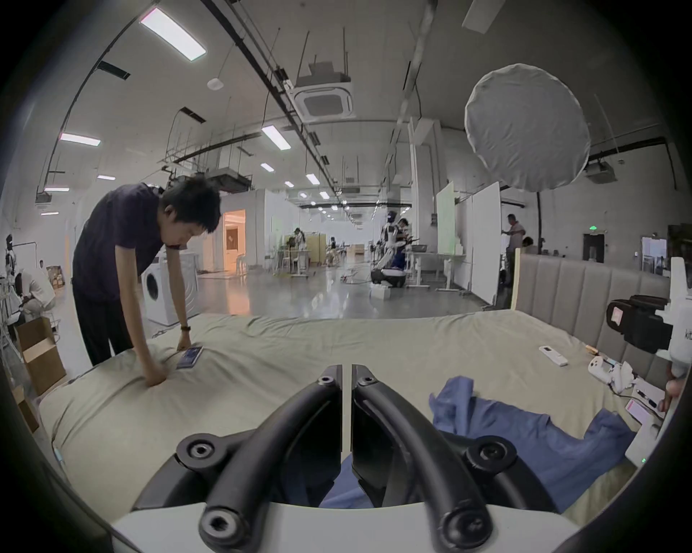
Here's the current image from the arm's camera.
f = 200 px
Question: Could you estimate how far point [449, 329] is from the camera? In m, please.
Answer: Around 0.85 meters.

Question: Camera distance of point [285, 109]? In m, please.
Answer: The camera is 2.97 meters from point [285, 109].

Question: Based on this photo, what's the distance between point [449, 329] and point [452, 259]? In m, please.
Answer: Straight line: 3.61 meters.

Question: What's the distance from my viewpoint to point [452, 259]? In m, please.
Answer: Roughly 3.94 meters.

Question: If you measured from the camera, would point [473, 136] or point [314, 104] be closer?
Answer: Should be point [473, 136].

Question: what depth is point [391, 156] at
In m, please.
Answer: Close to 6.30 meters.

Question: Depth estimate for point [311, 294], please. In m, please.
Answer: About 3.77 meters.

